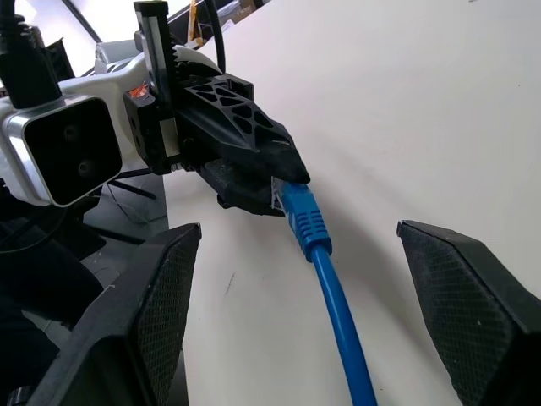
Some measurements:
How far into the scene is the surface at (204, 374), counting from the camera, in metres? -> It's about 0.19 metres away.
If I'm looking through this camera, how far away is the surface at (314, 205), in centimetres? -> That's 12 centimetres.
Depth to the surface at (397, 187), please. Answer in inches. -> Depth: 8 inches.
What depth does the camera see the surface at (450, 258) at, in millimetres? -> 74 millimetres.
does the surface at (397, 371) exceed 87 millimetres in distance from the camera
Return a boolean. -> True
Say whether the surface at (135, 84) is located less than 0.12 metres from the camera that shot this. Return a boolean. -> False
